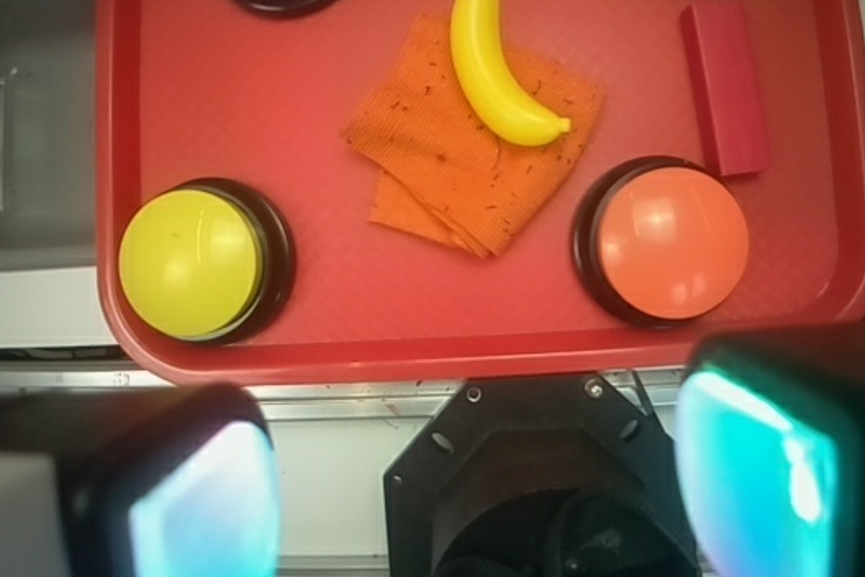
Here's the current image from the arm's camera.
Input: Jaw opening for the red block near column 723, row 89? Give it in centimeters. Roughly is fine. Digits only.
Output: 3
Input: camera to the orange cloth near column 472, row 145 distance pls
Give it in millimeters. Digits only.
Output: 265
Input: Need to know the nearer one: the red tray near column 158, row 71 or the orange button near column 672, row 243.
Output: orange button
